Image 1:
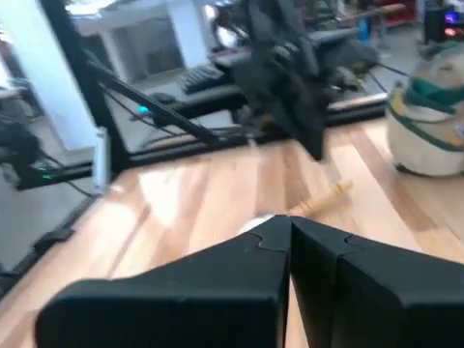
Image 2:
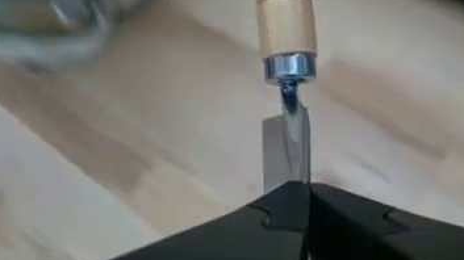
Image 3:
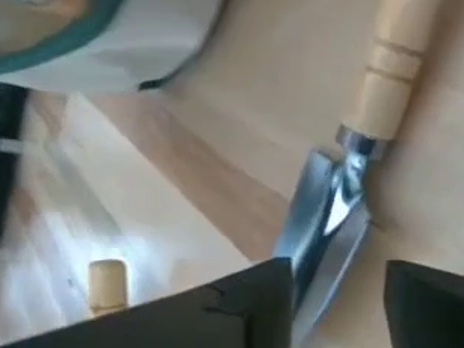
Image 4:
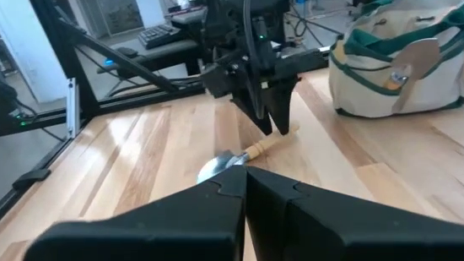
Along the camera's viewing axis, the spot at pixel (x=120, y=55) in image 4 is 0.624 meters out.
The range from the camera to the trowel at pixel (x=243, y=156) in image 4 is 0.389 meters.
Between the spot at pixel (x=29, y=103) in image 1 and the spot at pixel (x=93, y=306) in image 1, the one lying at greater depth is the spot at pixel (x=29, y=103) in image 1.
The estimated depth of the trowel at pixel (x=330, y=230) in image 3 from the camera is 0.139 meters.
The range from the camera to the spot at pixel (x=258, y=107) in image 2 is 0.273 meters.
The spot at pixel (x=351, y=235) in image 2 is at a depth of 0.070 meters.
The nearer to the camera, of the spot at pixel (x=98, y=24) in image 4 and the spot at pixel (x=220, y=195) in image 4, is the spot at pixel (x=220, y=195) in image 4.
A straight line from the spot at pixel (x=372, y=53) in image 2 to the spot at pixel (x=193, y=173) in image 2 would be 0.137 meters long.
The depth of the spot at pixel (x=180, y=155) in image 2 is 0.274 meters.
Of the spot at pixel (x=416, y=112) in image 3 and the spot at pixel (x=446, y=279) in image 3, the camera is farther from the spot at pixel (x=416, y=112) in image 3.
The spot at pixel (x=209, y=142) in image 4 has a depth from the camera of 0.461 meters.
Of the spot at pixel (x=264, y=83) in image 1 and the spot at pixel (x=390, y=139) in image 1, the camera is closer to the spot at pixel (x=264, y=83) in image 1.
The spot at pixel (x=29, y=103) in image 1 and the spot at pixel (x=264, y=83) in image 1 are 4.459 meters apart.
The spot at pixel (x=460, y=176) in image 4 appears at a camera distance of 0.299 meters.
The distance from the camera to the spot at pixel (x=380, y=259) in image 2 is 0.059 meters.
